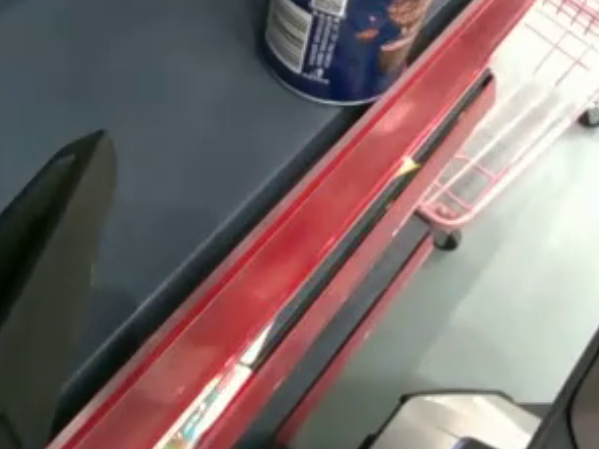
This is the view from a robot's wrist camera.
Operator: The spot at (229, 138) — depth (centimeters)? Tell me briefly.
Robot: About 26.3 centimeters from the camera.
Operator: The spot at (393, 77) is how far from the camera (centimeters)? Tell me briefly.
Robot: Maybe 27.8 centimeters.
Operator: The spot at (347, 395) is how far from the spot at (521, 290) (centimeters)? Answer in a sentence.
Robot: It's about 45.6 centimeters.
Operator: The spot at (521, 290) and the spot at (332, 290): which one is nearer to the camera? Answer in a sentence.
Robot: The spot at (332, 290) sits closer.
